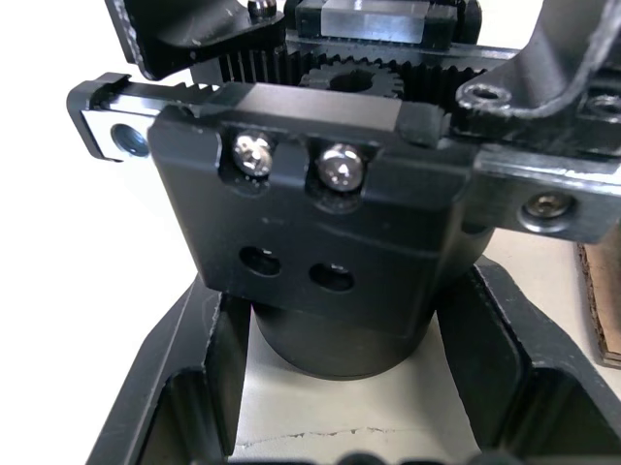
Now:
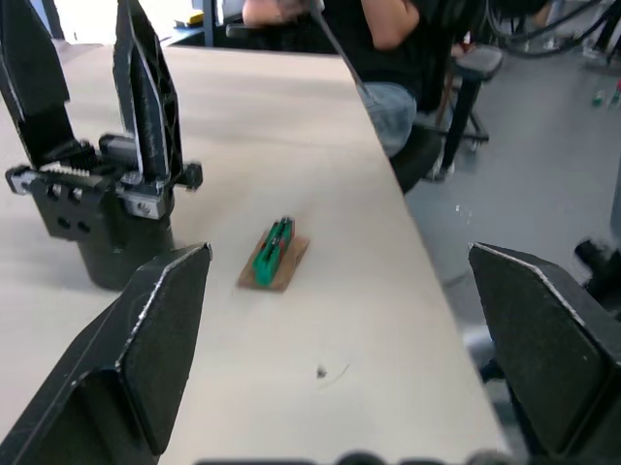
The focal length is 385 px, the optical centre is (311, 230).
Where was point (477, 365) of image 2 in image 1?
out of view
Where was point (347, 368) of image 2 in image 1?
out of view
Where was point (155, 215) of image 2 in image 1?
[585, 230]
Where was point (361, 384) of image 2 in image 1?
out of view
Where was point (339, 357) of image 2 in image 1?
out of view
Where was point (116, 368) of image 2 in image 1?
on the gripper
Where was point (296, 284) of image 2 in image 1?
out of view
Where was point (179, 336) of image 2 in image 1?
on the gripper
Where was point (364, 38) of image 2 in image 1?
out of view
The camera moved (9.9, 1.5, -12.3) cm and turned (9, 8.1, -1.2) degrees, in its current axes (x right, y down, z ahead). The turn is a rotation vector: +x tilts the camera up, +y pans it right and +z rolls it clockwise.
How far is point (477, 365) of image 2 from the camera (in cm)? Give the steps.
Same point in image 1: out of view, so can't triangulate
Depth ≈ 19.1 cm
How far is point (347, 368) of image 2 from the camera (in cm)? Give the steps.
Same point in image 1: out of view, so can't triangulate
Depth ≈ 17.9 cm
